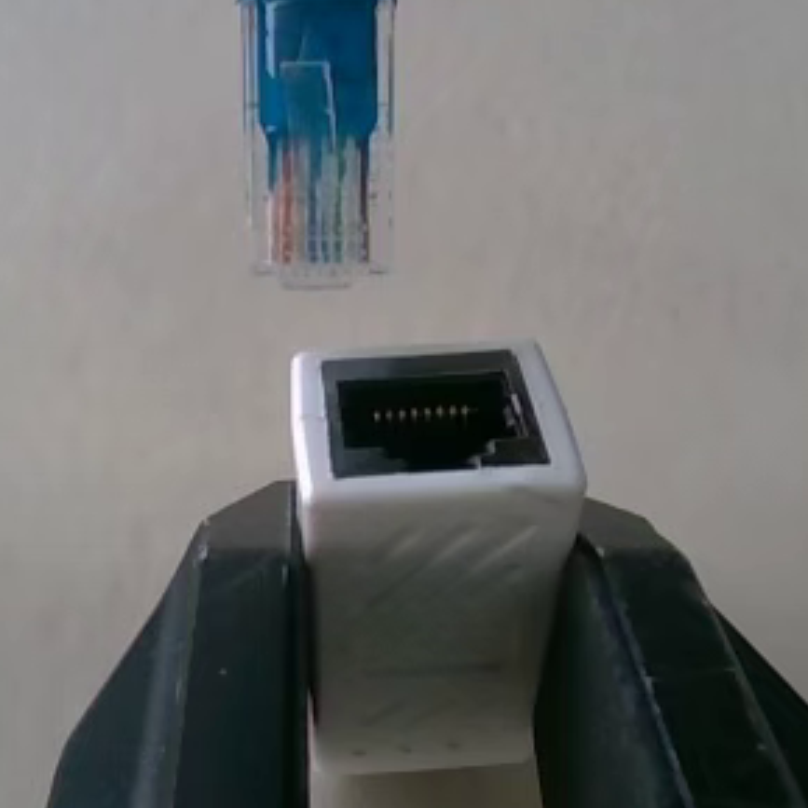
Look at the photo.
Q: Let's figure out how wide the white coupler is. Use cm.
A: 1.9 cm
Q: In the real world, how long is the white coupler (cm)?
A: 3.6 cm
